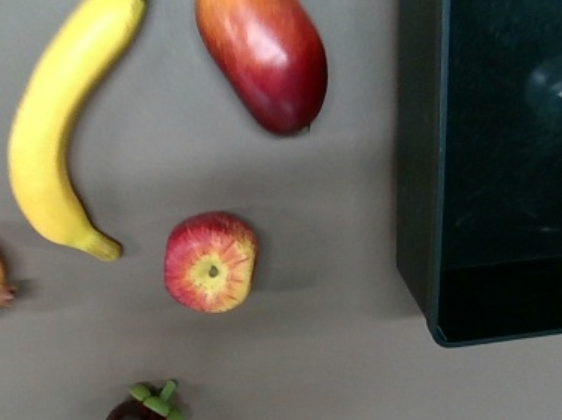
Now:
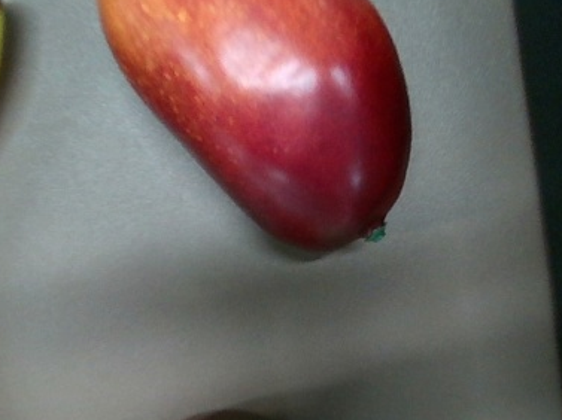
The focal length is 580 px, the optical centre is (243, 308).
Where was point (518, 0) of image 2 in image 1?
[391, 24]
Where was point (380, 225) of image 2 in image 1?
[307, 127]
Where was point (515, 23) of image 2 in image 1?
[390, 34]
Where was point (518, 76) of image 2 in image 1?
[388, 61]
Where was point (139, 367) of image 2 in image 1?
[185, 183]
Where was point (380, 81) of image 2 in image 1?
[313, 64]
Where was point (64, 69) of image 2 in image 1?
[168, 25]
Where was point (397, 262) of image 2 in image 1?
[318, 147]
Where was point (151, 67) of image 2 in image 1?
[218, 43]
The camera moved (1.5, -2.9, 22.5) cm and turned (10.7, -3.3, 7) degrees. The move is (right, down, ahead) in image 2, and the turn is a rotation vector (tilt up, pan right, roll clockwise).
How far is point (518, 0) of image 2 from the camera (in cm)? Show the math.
In image 1: (391, 24)
Lens distortion: small
Without the rotation = (391, 24) rotated by (-10.7, 3.3, -7) degrees = (388, 129)
Parallax in x = 388 - 518 = -130 px
Pixels from centre = 388 - 243 = 145 px
Depth = (focal length * move right - pixels from centre * move ahead) / parallax = (580 * 1.5 - 145 * 22.5) / (-130) = (870 - 3262.5) / (-130) = -2392.5 / (-130) = 18.4 cm
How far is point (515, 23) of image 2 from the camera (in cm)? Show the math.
In image 1: (390, 34)
Lens distortion: small
Without the rotation = (390, 34) rotated by (-10.7, 3.3, -7) degrees = (388, 138)
Parallax in x = 388 - 515 = -127 px
Pixels from centre = 388 - 243 = 145 px
Depth = (focal length * move right - pixels from centre * move ahead) / parallax = (580 * 1.5 - 145 * 22.5) / (-127) = (870 - 3262.5) / (-127) = -2392.5 / (-127) = 18.8 cm
